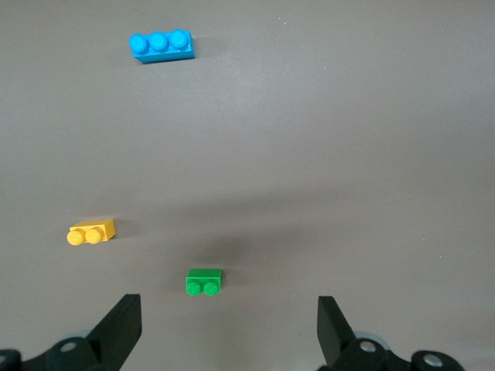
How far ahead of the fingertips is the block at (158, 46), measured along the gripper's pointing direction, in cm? 32.2 centimeters.
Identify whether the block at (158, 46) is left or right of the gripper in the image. Left.
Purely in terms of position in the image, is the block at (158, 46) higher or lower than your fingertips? Higher.
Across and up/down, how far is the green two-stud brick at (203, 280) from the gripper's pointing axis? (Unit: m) 0.075 meters to the left, 0.138 meters down.
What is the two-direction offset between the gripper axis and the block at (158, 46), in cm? 13.2 centimeters to the left, 25.6 centimeters up.
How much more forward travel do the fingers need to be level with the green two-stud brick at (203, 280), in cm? 37.2 centimeters.
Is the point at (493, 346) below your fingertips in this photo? Yes.
